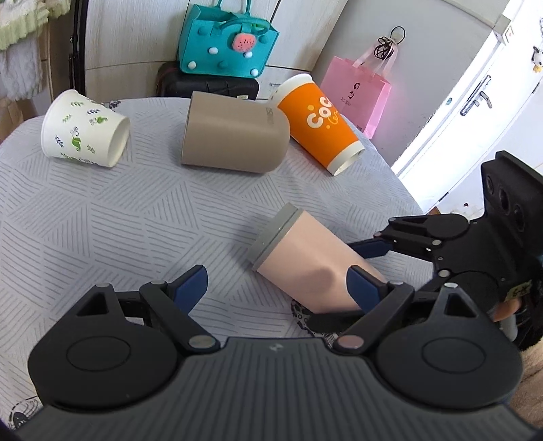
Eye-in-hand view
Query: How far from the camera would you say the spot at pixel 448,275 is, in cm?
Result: 13.8
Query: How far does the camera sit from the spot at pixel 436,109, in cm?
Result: 70.5
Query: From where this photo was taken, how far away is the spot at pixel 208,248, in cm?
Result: 21.1
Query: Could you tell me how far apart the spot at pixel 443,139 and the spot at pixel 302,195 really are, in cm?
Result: 95.3
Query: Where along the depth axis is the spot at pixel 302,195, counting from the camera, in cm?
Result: 28.8
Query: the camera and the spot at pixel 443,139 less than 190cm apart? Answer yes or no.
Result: Yes.
